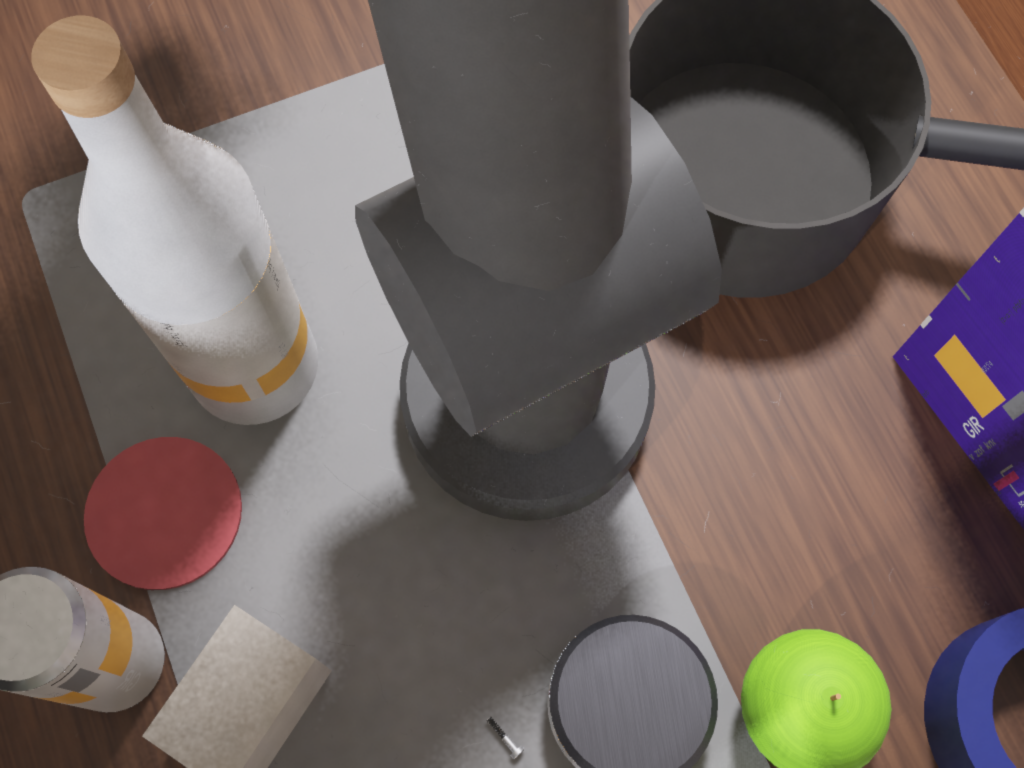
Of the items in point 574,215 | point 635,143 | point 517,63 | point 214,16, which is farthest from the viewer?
point 214,16

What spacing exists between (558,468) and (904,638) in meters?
0.209

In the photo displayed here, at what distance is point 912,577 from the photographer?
0.647m

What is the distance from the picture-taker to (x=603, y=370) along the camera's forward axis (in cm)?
55.9

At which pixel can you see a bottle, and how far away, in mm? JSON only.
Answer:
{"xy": [178, 234], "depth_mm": 477}

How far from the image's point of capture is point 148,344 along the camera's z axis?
2.252 ft

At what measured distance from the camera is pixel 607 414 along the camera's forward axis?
63.8cm

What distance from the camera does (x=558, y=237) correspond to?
0.423m

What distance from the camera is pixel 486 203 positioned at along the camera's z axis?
0.404 m

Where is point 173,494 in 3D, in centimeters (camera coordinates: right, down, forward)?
(-18.8, 6.1, 65.3)

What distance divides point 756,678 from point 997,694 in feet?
0.483

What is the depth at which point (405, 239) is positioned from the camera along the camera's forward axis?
44.4 cm

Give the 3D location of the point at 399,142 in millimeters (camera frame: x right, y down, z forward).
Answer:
(-70, -151, 733)

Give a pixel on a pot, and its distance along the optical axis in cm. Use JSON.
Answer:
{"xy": [795, 125], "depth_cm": 73.7}

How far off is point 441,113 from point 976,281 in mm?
324

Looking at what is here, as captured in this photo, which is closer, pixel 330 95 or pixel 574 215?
pixel 574 215

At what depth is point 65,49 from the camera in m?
0.400

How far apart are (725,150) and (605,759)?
0.373 m

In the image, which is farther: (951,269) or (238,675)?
(951,269)
